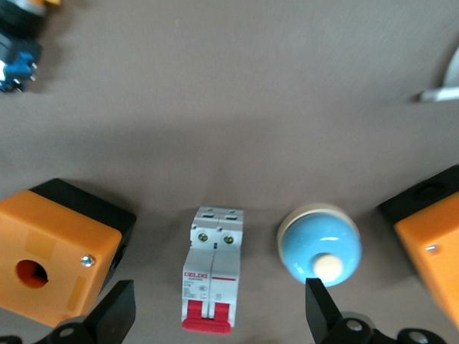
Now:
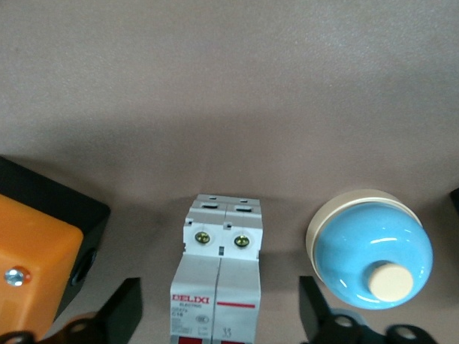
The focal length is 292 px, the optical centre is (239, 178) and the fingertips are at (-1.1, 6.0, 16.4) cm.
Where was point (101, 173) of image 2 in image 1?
[130, 191]
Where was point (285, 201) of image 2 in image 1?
[261, 212]
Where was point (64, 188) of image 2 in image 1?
[105, 203]
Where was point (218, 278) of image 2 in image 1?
[213, 262]
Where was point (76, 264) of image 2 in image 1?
[115, 255]
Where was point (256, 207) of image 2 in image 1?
[240, 216]
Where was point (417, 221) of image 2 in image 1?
[351, 227]
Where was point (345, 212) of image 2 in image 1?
[302, 220]
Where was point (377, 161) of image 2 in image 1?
[326, 182]
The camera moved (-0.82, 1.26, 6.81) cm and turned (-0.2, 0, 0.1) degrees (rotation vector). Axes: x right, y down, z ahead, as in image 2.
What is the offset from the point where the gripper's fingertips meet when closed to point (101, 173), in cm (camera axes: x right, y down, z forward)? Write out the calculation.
Match in image 1: (130, 191)
Lens distortion: small
Without the rotation = (130, 191) rotated by (0.2, 0, -0.1) degrees = (130, 190)
Disparity in x = 130 - 101 = 29 px
Pixels from centre = 130 - 239 = -109 px
Depth = (focal length · move right - pixels from centre · move ahead) / disparity = (292 · (-0.82) - (-109) · 6.81) / 29 = (-239.44 - (-742.29)) / 29 = 502.85 / 29 = 17.3 cm
Right of the camera = (x - centre x) · depth / focal length = (101 - 239) · 17.3 / 292 = -8.2 cm
Down from the camera = (y - centre y) · depth / focal length = (173 - 178) · 17.3 / 292 = -0.3 cm
From the fingertips = (right, down, depth) - fingertips = (-8.2, -0.3, 17.3) - (-1.1, 6.0, 16.4) = (-7.1, -6.3, 0.9) cm
Between the fingers? no
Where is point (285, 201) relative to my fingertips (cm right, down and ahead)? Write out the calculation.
Match in image 1: (261, 212)
Lens distortion: small
Without the rotation = (261, 212) rotated by (0.2, 0, -0.1) degrees = (261, 211)
Disparity in x = 261 - 285 = -24 px
Pixels from centre = 261 - 239 = 22 px
Depth = (focal length · move right - pixels from centre · move ahead) / disparity = (292 · (-0.82) - 22 · 6.81) / (-24) = (-239.44 - 149.82) / (-24) = -389.26 / (-24) = 16.2 cm
Right of the camera = (x - centre x) · depth / focal length = (285 - 239) · 16.2 / 292 = 2.6 cm
Down from the camera = (y - centre y) · depth / focal length = (201 - 178) · 16.2 / 292 = 1.3 cm
From the fingertips = (right, down, depth) - fingertips = (2.6, 1.3, 16.2) - (-1.1, 6.0, 16.4) = (3.7, -4.7, -0.2) cm
Between the fingers? no
